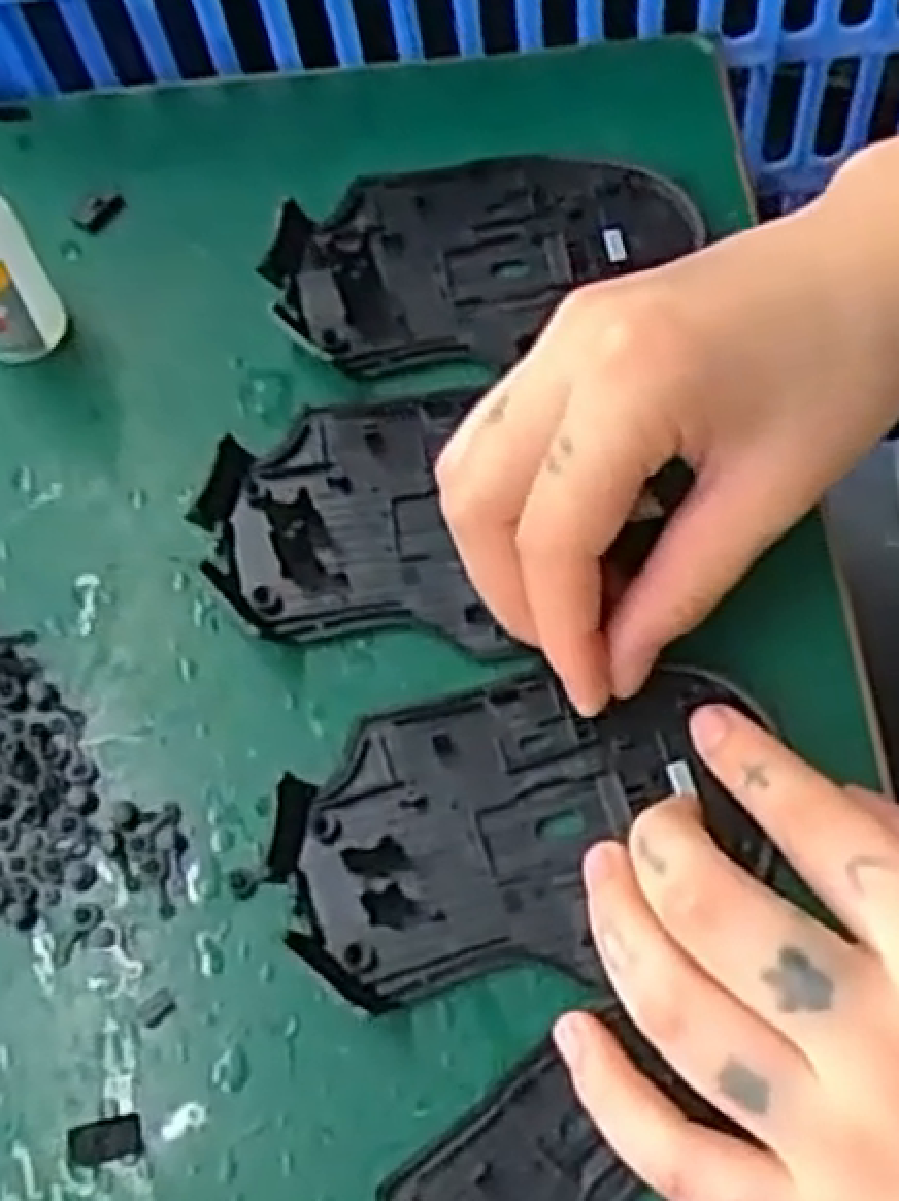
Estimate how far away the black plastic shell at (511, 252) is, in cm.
38.6
